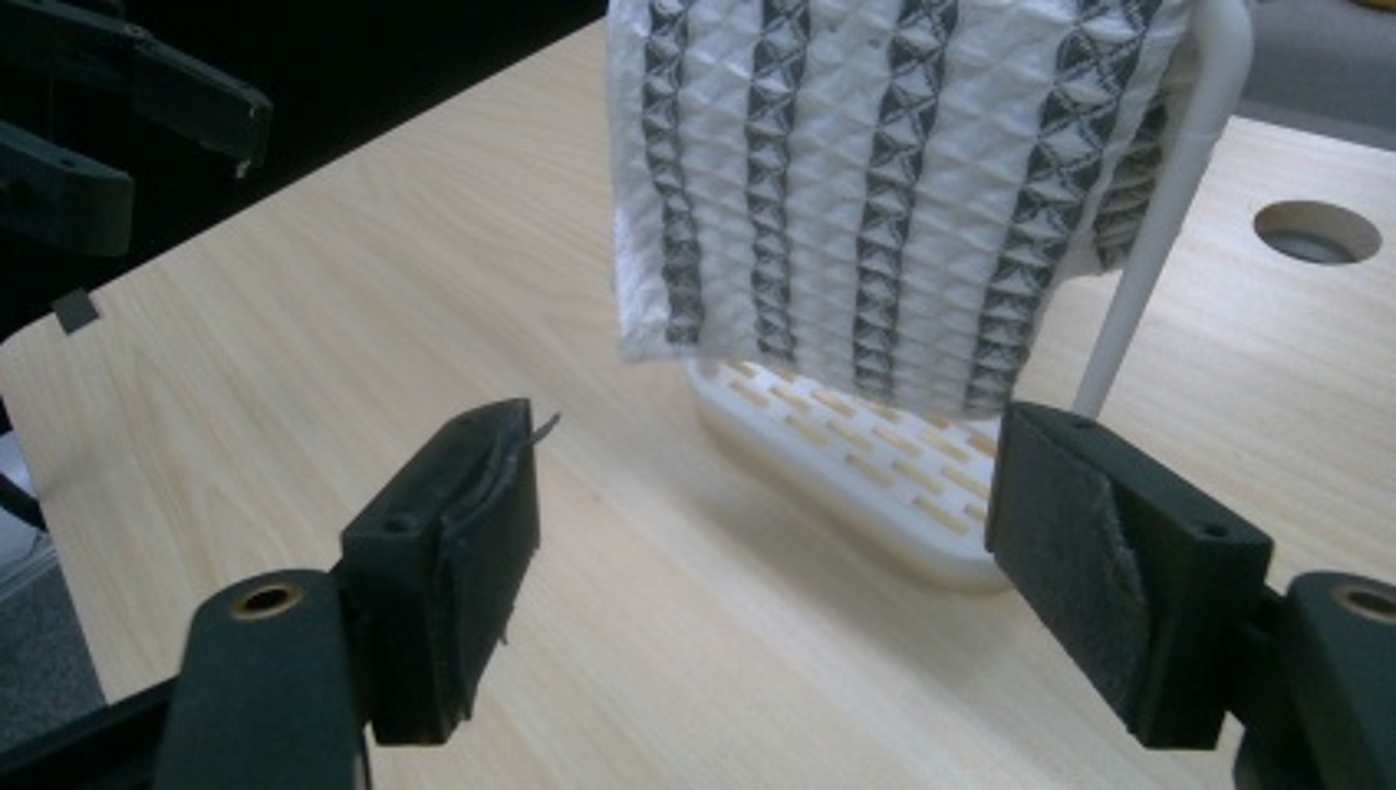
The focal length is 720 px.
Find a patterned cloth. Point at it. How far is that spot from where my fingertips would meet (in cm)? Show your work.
Where the fingertips would meet: pixel (753, 436), depth ~ 11.2 cm
Patterned cloth: pixel (890, 156), depth ~ 16.8 cm
Forward = object depth - fingertip depth = 16.8 - 11.2 = 5.6 cm
Right of the fingertips ~ 3.7 cm
Down from the fingertips ~ -6.3 cm
Distance = sqrt(forward**2 + right**2 + down**2) = sqrt(5.6**2 + 3.7**2 + (-6.3)**2) = 9.2 cm
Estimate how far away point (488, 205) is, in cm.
46.2
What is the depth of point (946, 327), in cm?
19.7
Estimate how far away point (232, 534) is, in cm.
31.9
